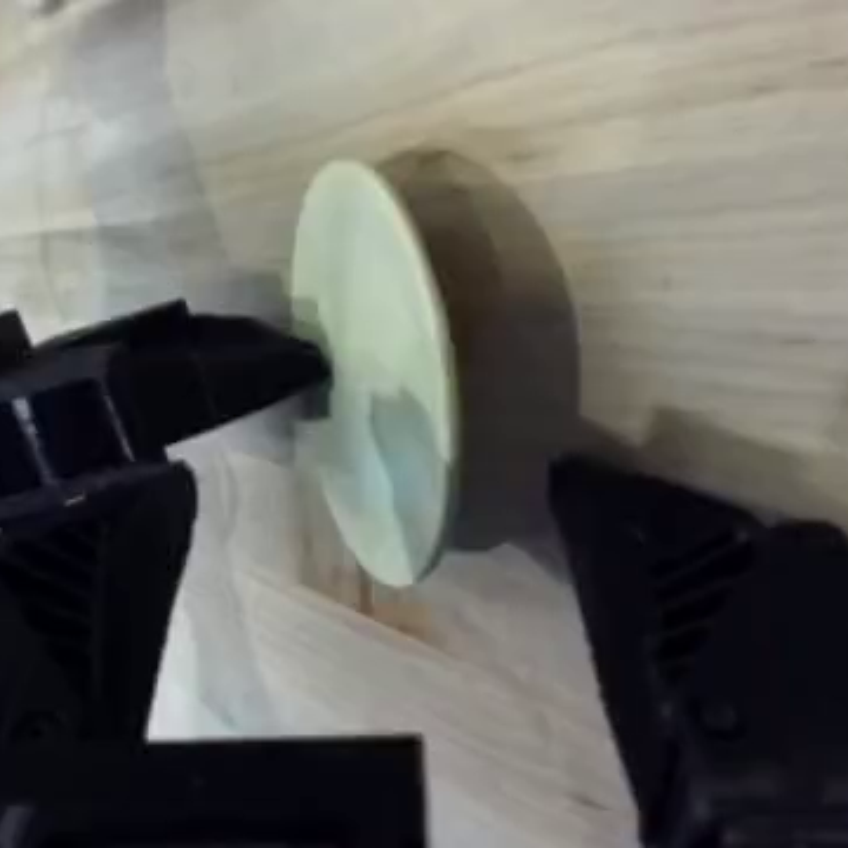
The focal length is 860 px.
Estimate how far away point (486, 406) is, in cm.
22.9
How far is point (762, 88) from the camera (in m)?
0.159
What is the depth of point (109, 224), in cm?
39.7
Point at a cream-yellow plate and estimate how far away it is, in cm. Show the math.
Position in the image: (380, 444)
Opposite edges: (372, 170), (379, 579)
Size in pixels = sqrt((379 - 372)^2 + (579 - 170)^2) = 409 px
True size: about 10.7 cm
Distance from the camera = focal length * true size / size in pixels = 860 * 10.7 / 409 = 22.5 cm
